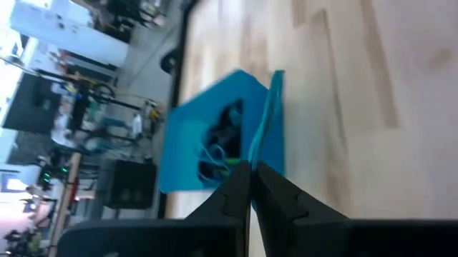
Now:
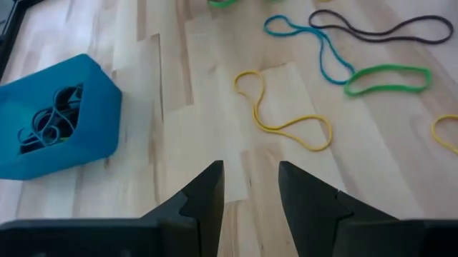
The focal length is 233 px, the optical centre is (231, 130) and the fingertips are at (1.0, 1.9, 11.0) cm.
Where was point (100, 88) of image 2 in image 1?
[260, 107]
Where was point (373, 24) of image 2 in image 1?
out of view
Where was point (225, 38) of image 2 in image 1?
out of view
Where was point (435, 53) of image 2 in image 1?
out of view
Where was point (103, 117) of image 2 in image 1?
[266, 145]
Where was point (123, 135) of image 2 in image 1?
[290, 162]
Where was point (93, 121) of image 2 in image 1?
[257, 155]
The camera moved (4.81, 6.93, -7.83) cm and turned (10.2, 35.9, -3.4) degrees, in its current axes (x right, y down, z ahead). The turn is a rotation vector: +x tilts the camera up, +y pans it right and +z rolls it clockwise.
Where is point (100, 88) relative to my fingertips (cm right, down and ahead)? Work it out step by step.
Same point in image 1: (260, 107)
Lens distortion: small
Without the rotation = (260, 107) rotated by (-10.2, -35.9, 3.4) degrees = (103, 147)
Shift in y = 147 − 88 = 59 px
Pixels from centre = 147 − 130 = 17 px
Depth = (focal length × move down − pixels from centre × move ahead) / shift = (233 × 6.93 − 17 × (-7.83)) / 59 = (1614.69 − (-133.11)) / 59 = 1747.8 / 59 = 29.6 cm
Right of the camera = (x − centre x) × depth / focal length = (100 − 231) × 29.6 / 233 = -16.6 cm
Down from the camera = (y − centre y) × depth / focal length = (88 − 130) × 29.6 / 233 = -5.3 cm
From the fingertips = (right, down, depth) − fingertips = (-16.6, -5.3, 29.6) − (1.0, 1.9, 11.0) = (-17.6, -7.2, 18.6) cm
If I closed now, would that point be between the fingertips? no
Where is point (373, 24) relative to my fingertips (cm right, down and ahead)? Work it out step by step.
Same point in image 1: out of view, so can't triangulate
Depth ≈ 25.8 cm
Right of the camera ≈ 16.0 cm
Down from the camera ≈ -12.0 cm
From the fingertips = (right, down, depth) − fingertips = (16.0, -12.0, 25.8) − (1.0, 1.9, 11.0) = (15.0, -13.9, 14.8) cm
If I closed now, would that point be between the fingertips? no
